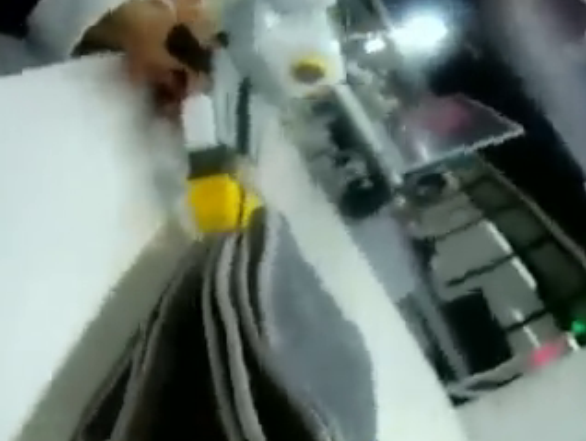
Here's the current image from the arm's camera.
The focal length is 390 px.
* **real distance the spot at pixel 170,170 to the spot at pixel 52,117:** 4 inches.
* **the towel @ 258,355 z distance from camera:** 5 inches.
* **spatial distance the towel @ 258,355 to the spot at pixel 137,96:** 10 inches.
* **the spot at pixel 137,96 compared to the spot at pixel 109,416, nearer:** The spot at pixel 109,416.
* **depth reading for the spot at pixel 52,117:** 7 inches.
